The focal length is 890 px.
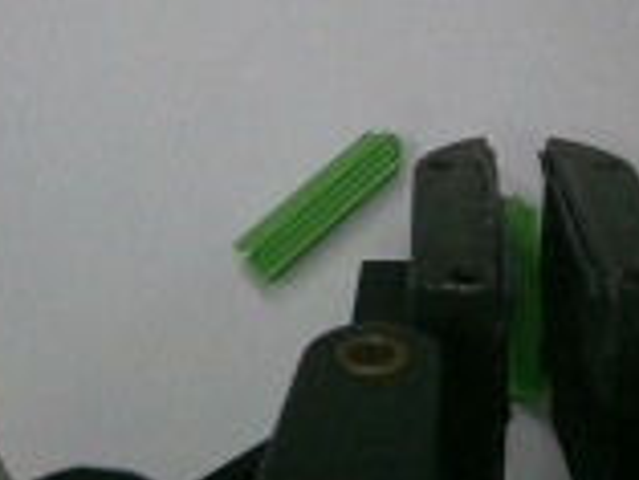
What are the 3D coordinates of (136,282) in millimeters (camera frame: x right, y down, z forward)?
(-24, 5, 123)

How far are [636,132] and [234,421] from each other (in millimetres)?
64

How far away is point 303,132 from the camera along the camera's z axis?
125 millimetres

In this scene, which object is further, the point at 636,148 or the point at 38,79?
the point at 38,79

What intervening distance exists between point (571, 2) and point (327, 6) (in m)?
0.036

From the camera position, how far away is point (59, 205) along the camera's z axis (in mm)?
130

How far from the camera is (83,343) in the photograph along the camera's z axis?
0.399ft

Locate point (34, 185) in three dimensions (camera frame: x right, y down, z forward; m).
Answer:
(-0.040, -0.008, 0.132)

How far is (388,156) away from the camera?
0.116 m

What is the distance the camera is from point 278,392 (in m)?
0.113

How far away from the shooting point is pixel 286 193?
0.122m

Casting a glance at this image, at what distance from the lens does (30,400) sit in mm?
121

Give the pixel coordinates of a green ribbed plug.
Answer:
(523, 298)

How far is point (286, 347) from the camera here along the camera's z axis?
115mm

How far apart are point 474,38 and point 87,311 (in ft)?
0.212

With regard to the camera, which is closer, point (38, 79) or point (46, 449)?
point (46, 449)
